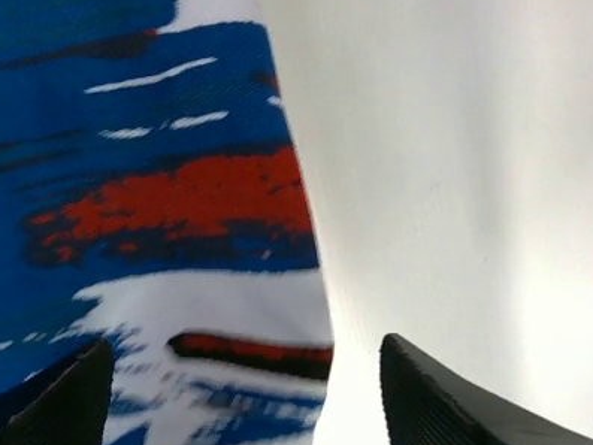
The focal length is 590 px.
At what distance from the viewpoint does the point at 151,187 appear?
23.5 cm

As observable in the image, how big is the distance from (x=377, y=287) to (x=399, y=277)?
0.014 m

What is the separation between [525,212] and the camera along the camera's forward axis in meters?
0.339

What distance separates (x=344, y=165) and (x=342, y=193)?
0.53 inches

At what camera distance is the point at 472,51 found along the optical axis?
1.003 feet

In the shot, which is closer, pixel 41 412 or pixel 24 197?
pixel 41 412

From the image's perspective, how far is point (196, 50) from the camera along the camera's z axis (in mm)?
237

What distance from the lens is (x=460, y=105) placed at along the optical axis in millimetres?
308

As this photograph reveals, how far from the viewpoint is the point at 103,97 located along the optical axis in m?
0.224

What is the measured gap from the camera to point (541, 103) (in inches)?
13.02

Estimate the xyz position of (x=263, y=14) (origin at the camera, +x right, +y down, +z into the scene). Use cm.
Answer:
(-1.4, -8.7, 25.5)

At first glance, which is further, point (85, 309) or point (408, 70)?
point (408, 70)

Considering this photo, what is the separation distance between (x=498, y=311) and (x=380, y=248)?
0.093 m

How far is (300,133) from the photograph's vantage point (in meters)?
0.270

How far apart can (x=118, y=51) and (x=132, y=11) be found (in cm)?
1.6

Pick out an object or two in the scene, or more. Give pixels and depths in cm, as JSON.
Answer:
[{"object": "trousers", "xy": [29, 139], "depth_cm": 21.6}]

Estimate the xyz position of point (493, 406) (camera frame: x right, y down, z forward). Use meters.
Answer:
(0.032, 0.030, 0.097)

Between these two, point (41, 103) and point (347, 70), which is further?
point (347, 70)
